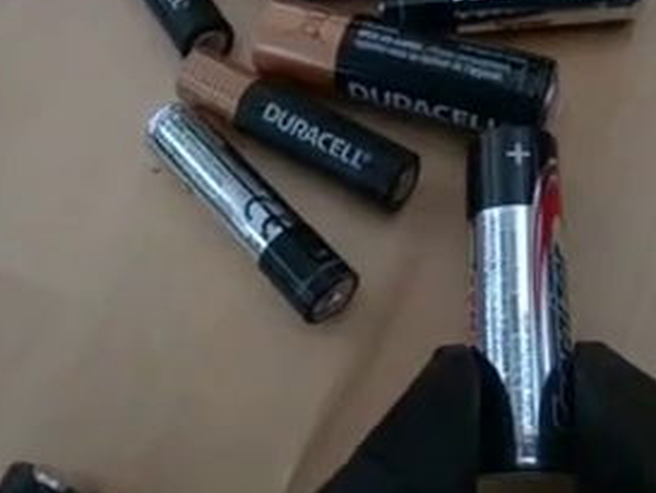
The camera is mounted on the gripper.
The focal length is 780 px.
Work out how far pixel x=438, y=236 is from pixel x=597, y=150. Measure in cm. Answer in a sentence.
The segment joining pixel x=438, y=236 and pixel x=597, y=150 has a length of 2.9 centimetres.
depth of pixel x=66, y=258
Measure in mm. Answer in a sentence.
From where the picture was taken, pixel x=66, y=258 is about 134 millimetres away.
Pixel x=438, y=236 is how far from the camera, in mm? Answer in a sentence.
The camera sees pixel x=438, y=236 at a depth of 121 millimetres.
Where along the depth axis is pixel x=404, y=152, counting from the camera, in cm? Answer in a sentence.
The depth of pixel x=404, y=152 is 11.9 centimetres.
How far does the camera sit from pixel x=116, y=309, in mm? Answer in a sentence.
In camera coordinates, pixel x=116, y=309 has a depth of 129 millimetres.
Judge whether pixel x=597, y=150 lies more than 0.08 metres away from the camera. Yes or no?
Yes
